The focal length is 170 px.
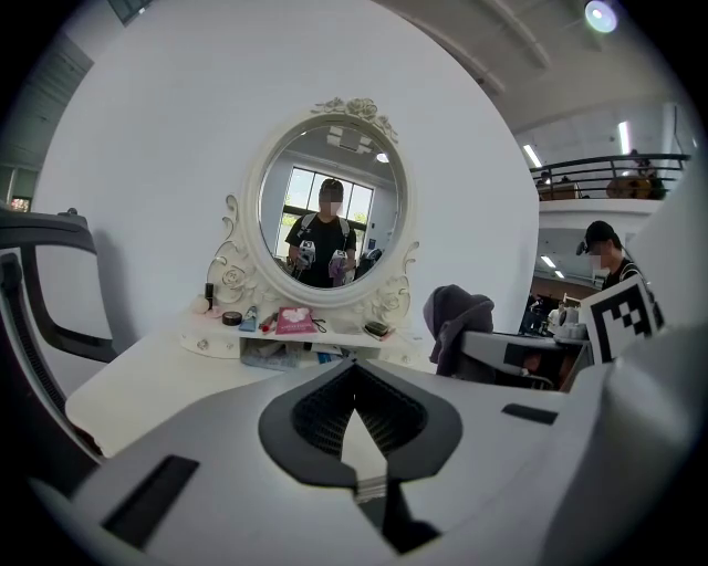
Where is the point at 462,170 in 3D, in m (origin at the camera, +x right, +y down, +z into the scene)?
(0.476, -0.479, 0.564)

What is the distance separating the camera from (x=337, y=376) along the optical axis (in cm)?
8.4

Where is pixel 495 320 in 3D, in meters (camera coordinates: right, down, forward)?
(0.912, 0.248, 0.864)

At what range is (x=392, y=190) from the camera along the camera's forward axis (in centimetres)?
52.8

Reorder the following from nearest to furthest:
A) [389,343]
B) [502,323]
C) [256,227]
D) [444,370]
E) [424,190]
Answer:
1. [444,370]
2. [256,227]
3. [389,343]
4. [424,190]
5. [502,323]

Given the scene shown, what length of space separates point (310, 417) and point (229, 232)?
0.50 metres

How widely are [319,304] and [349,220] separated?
0.28 m

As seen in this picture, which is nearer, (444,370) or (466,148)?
(444,370)

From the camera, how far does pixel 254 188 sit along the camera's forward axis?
378 mm

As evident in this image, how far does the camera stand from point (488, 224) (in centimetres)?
66.7

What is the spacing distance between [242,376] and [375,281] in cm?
44.7

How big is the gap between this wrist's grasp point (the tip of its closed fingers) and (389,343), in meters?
0.39

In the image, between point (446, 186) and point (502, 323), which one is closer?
point (446, 186)

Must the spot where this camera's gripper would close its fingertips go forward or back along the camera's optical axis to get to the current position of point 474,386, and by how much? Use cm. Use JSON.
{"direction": "back", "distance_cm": 4.7}

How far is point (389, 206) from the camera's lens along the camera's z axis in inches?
21.18

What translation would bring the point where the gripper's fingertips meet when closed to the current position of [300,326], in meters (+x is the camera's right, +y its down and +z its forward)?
(-0.137, 0.059, 0.285)

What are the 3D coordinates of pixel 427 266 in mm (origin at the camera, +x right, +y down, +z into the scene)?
(280, -54, 590)

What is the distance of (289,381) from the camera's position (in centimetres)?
7.5

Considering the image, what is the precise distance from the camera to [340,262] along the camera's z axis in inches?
20.70

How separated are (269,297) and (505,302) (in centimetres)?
130.6

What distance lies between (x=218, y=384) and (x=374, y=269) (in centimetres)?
52.7

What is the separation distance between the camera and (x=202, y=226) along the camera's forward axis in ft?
1.27

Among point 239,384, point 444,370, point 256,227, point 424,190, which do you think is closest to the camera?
point 444,370

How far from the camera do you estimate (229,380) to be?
0.927 ft

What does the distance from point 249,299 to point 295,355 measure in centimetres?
21.0

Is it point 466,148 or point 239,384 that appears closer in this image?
point 239,384

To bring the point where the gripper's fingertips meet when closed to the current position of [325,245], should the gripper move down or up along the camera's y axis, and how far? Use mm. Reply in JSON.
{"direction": "up", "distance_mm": 163}
